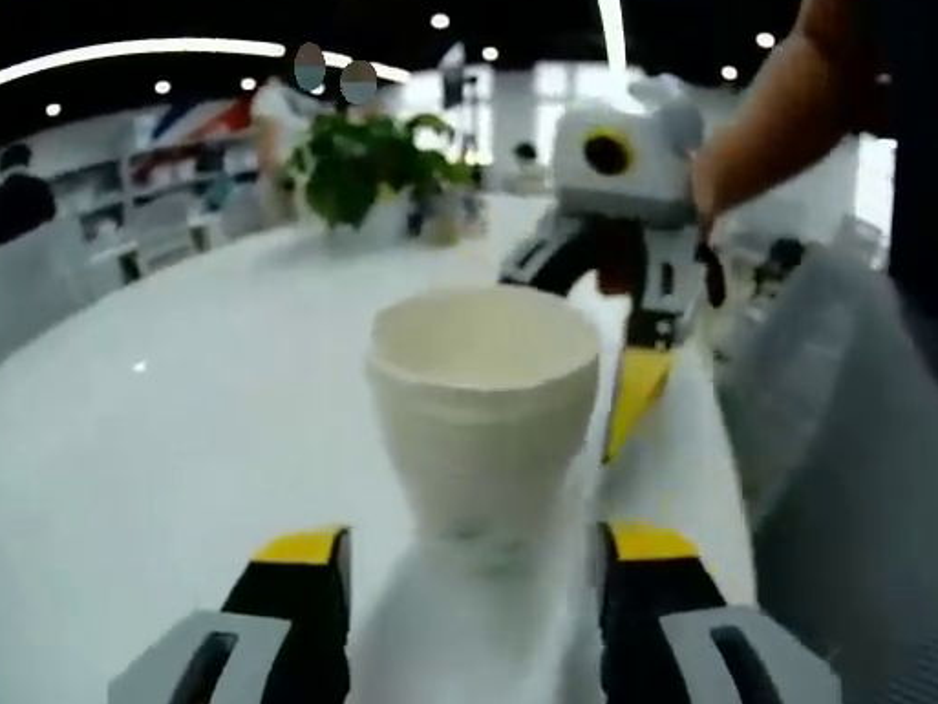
If the white paper cup at pixel (500, 458) were pushed straight toward the green plant at pixel (350, 160), which way would it move from the camera's view, left or right? -> left
After the green plant at pixel (350, 160) and the white paper cup at pixel (500, 458) trade places, the white paper cup at pixel (500, 458) ends up on which side of where it started in the image, left or right? -> left
If objects were handed over in order from the top of the image to the bottom, which of the white paper cup at pixel (500, 458) or the green plant at pixel (350, 160) would be handed over first? -> the green plant
In pixel coordinates with the origin at the top-left and y increasing downward, which has the smaller y value: the green plant at pixel (350, 160) or the white paper cup at pixel (500, 458)? -> the green plant
